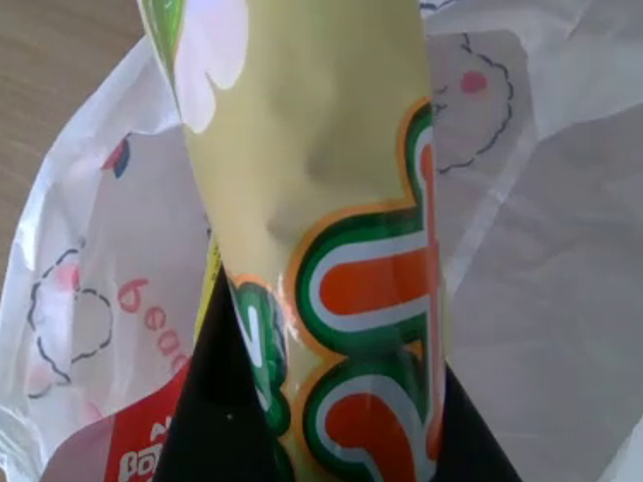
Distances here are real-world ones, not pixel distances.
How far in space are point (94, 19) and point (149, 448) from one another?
0.283 m

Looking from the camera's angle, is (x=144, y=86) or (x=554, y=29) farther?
(x=554, y=29)

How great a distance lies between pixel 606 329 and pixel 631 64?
0.110 meters

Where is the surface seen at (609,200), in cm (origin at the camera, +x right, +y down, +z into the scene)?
(12.1, -1.7, 25.5)

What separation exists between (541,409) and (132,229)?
0.583ft

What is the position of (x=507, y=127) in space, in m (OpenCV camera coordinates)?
(0.086, -0.053, 0.278)

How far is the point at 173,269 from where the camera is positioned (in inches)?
9.17

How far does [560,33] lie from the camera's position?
0.879 ft

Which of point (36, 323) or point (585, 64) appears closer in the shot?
point (36, 323)

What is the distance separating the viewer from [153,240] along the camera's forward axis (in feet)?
0.718

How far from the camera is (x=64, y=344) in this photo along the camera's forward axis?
0.614ft

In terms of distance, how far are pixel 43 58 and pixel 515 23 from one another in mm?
249

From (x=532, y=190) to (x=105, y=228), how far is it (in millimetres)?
190

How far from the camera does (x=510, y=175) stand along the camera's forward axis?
27.3cm

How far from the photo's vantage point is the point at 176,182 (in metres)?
0.223

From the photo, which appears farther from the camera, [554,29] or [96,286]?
[554,29]

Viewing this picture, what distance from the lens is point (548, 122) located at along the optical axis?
10.76 inches

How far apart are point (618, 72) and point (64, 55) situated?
277 mm

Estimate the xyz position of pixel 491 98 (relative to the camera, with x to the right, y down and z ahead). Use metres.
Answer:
(0.080, -0.068, 0.282)

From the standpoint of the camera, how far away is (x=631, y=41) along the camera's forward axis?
0.812ft

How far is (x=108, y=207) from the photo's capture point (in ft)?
0.628
